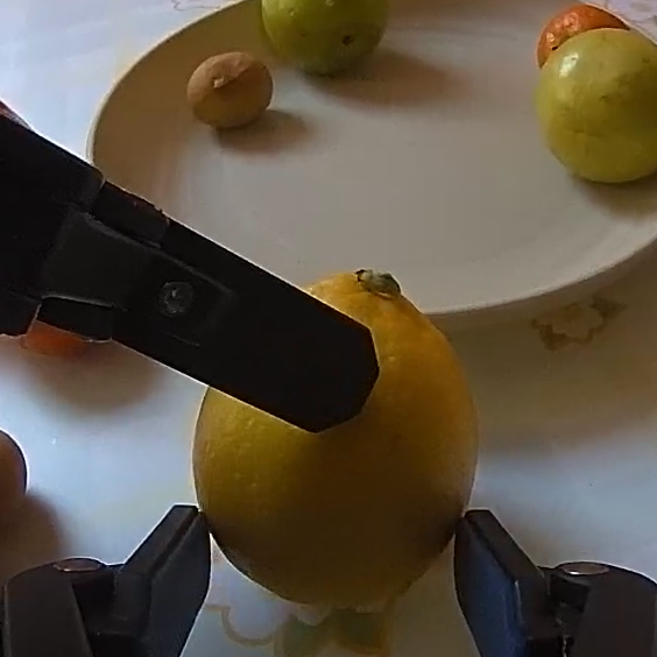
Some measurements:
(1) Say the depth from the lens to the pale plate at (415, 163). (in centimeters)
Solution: Roughly 27.7 centimeters.
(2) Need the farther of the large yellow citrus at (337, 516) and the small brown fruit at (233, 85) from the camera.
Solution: It's the small brown fruit.
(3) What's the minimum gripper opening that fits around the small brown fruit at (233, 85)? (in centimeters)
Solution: 2.9 centimeters, roughly.
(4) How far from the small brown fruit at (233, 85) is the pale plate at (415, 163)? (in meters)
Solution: Around 0.066 meters, point to point.
